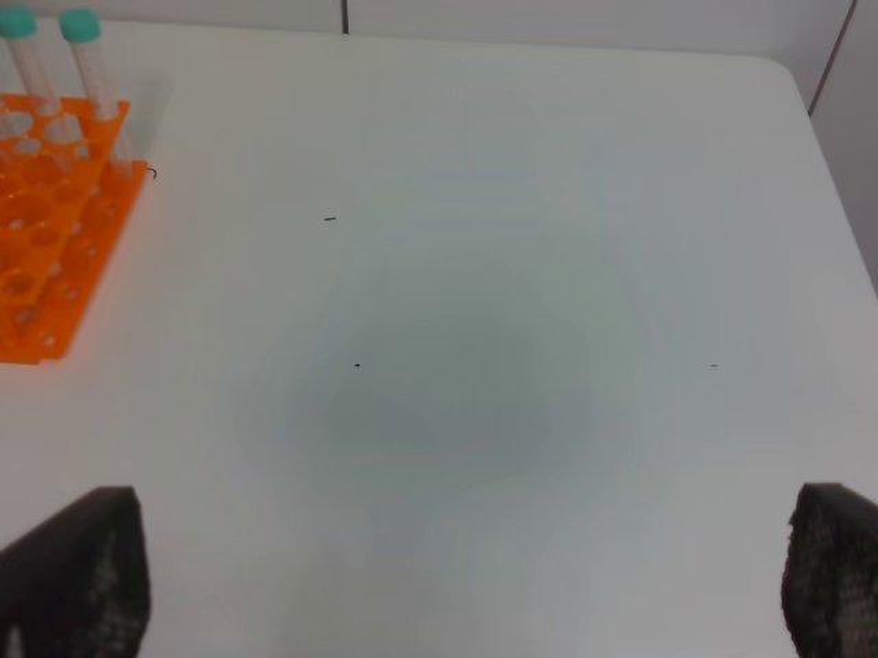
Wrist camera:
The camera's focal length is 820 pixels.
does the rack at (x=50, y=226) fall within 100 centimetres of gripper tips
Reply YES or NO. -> YES
